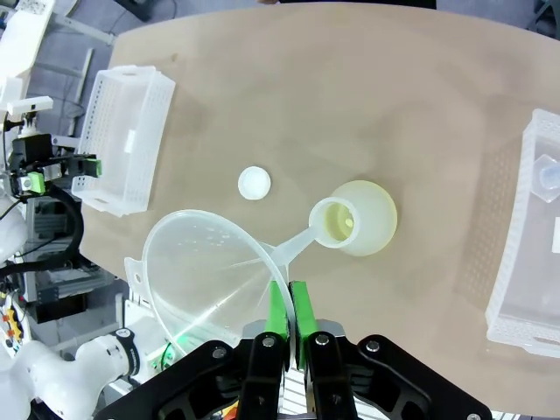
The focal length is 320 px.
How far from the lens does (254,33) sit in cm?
50.0

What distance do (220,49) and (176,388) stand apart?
1.911 ft

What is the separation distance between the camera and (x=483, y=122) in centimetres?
37.0

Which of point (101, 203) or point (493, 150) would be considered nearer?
point (493, 150)

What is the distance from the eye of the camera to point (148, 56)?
603mm

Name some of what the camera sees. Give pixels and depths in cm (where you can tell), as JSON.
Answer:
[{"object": "funnel", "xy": [215, 281]}, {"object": "flask", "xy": [355, 220], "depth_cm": 28.4}]

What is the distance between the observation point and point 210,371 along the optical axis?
0.284 ft

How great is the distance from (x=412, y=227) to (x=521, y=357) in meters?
0.276

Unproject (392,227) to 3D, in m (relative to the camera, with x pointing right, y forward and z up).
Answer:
(0.146, 0.407, -0.016)

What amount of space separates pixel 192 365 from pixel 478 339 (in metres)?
0.447

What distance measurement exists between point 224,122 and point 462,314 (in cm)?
48.9

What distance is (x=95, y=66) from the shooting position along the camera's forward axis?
1.954 meters

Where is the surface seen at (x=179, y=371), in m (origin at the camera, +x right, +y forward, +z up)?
(-0.032, 0.085, -0.048)

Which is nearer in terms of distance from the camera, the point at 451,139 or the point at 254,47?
the point at 451,139

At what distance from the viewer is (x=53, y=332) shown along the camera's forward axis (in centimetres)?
248.1

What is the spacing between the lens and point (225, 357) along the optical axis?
0.301ft

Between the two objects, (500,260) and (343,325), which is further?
(343,325)

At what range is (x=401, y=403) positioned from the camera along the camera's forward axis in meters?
0.083
